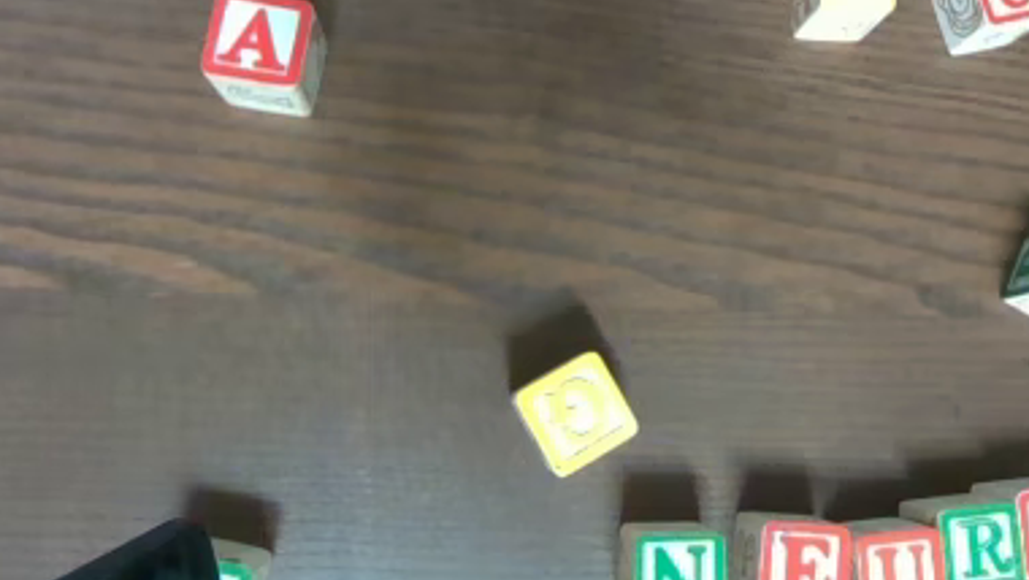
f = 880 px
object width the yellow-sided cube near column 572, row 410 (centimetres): 3
